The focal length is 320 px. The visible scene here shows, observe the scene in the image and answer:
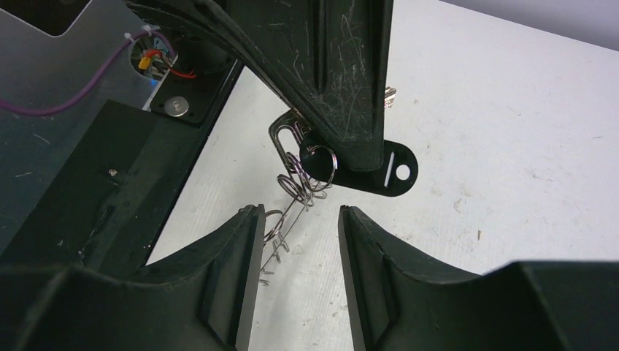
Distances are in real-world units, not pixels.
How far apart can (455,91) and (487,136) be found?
3.13 inches

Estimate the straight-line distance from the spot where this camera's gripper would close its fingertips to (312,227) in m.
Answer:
0.213

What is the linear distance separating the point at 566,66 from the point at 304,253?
1.682 ft

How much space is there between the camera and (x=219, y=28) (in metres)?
0.109

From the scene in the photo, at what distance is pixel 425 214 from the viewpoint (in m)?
0.377

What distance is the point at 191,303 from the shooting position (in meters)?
0.058

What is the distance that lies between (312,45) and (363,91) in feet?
0.079

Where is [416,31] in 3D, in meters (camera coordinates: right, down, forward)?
(0.173, -0.228, 0.499)

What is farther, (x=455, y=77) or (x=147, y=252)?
(x=455, y=77)

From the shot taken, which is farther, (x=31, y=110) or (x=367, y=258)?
(x=31, y=110)

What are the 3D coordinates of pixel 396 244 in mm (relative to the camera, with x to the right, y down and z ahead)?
(27, 21, 96)

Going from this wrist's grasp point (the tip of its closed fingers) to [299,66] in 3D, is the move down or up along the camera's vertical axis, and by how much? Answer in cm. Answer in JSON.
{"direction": "up", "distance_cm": 5.6}

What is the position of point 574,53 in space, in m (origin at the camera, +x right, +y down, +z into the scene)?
(0.438, -0.198, 0.512)

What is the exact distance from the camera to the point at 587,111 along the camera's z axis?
1.528 ft

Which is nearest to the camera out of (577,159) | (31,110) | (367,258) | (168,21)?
(367,258)

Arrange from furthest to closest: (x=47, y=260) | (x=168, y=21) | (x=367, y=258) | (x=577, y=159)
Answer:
(x=577, y=159) > (x=47, y=260) > (x=168, y=21) > (x=367, y=258)

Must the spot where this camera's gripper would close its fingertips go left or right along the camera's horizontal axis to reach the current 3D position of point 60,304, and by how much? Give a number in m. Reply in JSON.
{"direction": "left", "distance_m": 0.022}

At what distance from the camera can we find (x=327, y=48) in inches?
4.37

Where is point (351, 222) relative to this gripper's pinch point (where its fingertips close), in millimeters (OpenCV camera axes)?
(20, 0, -30)

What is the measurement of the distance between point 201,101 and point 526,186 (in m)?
0.432

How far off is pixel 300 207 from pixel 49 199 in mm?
273

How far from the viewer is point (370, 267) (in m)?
0.085

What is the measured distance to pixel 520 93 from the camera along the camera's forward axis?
1.534ft

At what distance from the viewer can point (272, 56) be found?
111mm

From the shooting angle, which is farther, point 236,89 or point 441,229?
point 236,89

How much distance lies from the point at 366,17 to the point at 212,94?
1.086ft

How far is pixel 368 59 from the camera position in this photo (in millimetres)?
113
